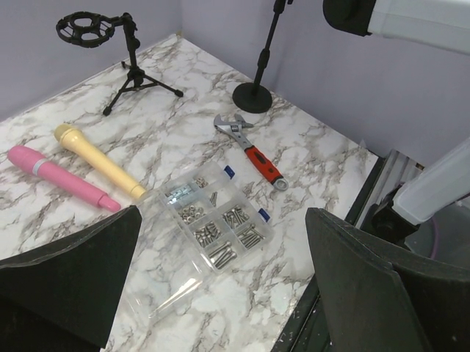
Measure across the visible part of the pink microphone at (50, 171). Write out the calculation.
Real size ≈ 23.1 cm
Edges: (9, 151), (120, 206)
Size in pixels = √((120 - 9)² + (206 - 151)²) = 124 px
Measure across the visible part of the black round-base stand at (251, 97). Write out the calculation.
Real size ≈ 10.7 cm
Edges: (233, 92), (271, 104)
Size in pixels = √((271 - 233)² + (104 - 92)²) = 40 px
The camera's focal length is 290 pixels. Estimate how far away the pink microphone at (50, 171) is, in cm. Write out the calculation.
Distance = focal length × real size / size in pixels = 290 × 23.1 / 124 = 54.0 cm
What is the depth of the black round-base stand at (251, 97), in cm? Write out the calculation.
Distance = focal length × real size / size in pixels = 290 × 10.7 / 40 = 77.6 cm
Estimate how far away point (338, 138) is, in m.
0.770
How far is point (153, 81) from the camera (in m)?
0.716
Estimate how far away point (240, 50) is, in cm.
85.2
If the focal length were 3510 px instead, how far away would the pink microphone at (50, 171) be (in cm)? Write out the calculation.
Distance = focal length × real size / size in pixels = 3510 × 23.1 / 124 = 653.9 cm
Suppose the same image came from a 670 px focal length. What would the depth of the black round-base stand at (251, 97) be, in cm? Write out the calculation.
Distance = focal length × real size / size in pixels = 670 × 10.7 / 40 = 179.2 cm
